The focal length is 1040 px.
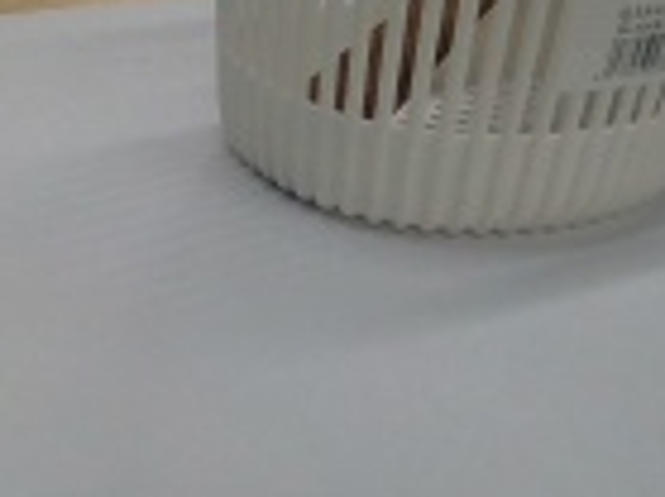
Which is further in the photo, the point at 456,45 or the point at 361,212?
the point at 361,212

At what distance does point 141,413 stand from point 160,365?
0.054ft

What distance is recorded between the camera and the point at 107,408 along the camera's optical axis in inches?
8.16

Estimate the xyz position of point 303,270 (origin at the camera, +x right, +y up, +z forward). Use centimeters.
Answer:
(-0.8, -0.6, 26.0)

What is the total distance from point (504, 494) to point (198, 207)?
0.406 ft

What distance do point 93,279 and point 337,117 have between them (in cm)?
7.4

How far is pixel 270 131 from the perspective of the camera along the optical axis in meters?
0.283

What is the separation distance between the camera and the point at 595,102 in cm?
26.5

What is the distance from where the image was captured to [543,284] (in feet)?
0.870

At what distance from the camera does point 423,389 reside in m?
0.223

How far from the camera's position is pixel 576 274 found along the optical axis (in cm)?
27.1

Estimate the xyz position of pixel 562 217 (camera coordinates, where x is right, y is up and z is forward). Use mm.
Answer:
(60, 8, 283)

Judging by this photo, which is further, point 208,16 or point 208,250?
point 208,16

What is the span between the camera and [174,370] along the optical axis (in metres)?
0.221

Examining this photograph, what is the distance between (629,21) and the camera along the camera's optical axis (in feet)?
0.833

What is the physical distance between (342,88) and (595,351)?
3.51 inches

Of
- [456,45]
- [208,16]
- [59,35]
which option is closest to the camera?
[456,45]

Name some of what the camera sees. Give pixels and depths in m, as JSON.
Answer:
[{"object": "basket", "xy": [480, 50], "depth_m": 0.249}]
